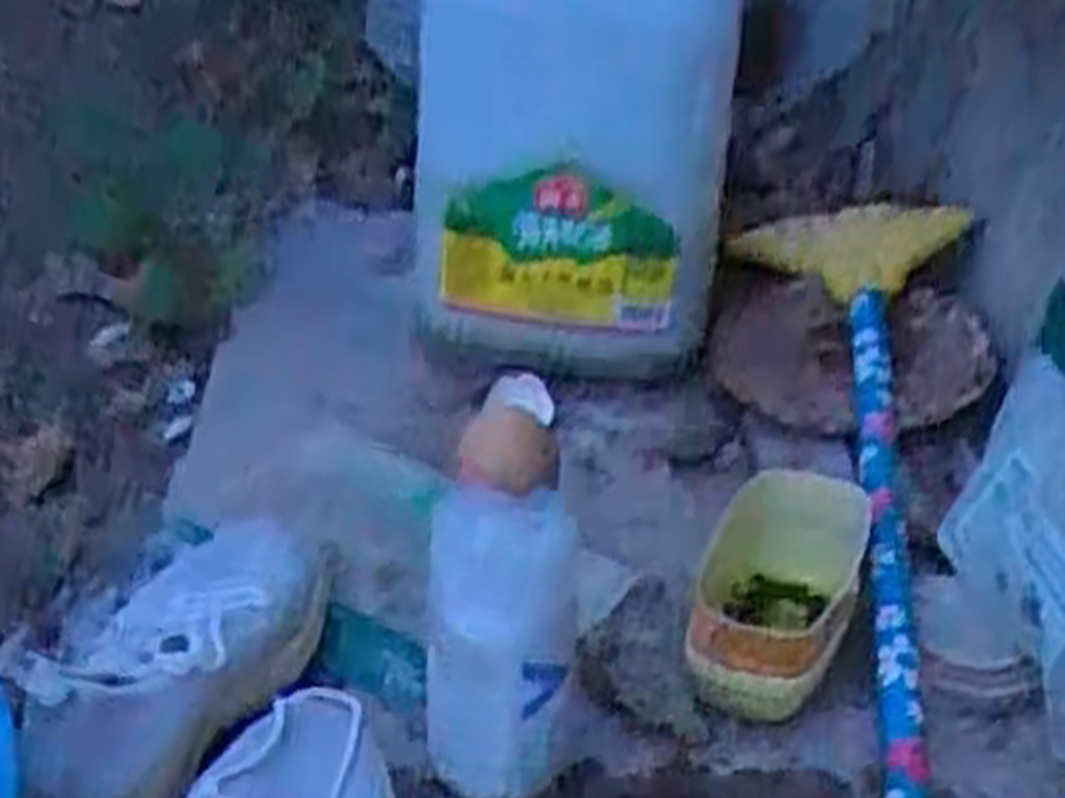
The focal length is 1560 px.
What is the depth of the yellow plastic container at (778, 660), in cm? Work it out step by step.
Endpoints: (813, 471), (738, 716)
Real span ≈ 13.7 cm
Apparent span = √((813 − 738)² + (716 − 471)²) = 256 px
Depth = focal length × real span / apparent span = 1560 × 13.7 / 256 = 83.5 cm
